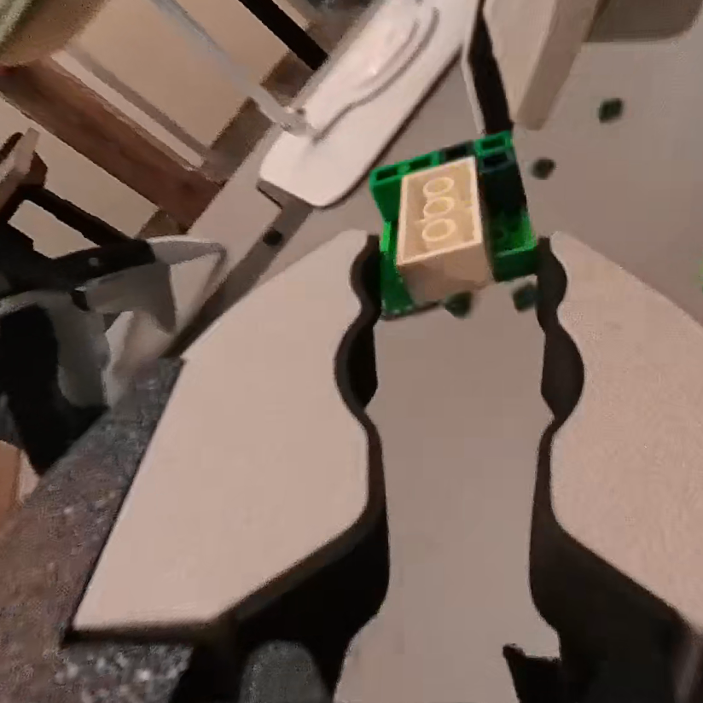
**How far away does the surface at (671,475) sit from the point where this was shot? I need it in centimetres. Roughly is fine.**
Maybe 7 cm.

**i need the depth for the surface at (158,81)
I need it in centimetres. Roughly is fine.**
The camera is 362 cm from the surface at (158,81).

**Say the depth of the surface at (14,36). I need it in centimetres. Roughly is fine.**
Somewhere near 34 cm.

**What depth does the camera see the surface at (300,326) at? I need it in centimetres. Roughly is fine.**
Somewhere near 10 cm.

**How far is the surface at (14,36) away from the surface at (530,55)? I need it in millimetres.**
Just about 312 mm.

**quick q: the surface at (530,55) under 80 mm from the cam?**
No

